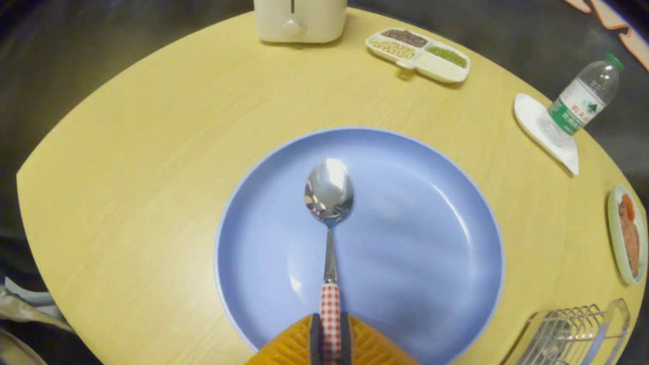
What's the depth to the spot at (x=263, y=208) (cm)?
I'd estimate 18.6 centimetres.
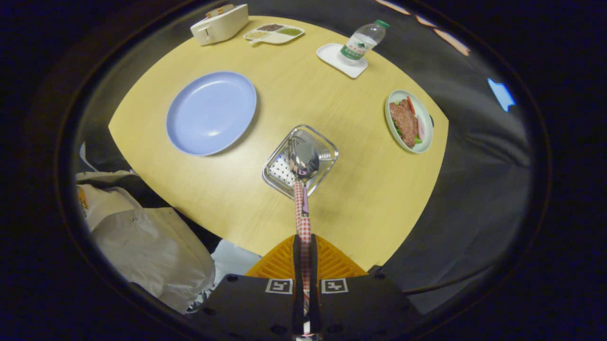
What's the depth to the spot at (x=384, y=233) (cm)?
I'd estimate 36.1 centimetres.
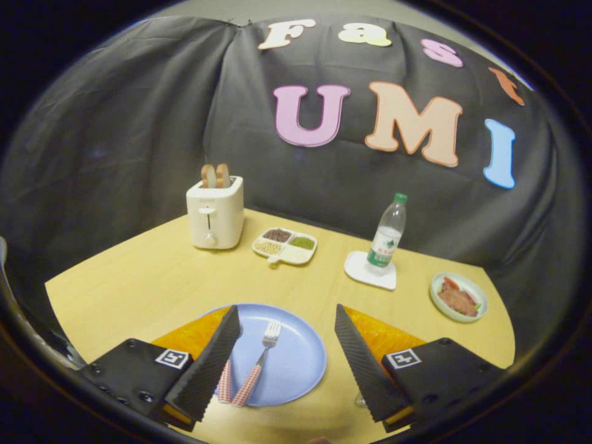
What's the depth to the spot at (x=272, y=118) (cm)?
I'd estimate 70.8 centimetres.
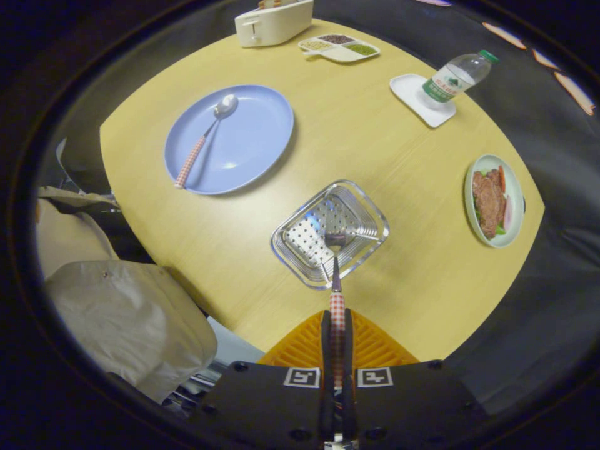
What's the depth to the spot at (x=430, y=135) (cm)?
I'd estimate 27.3 centimetres.
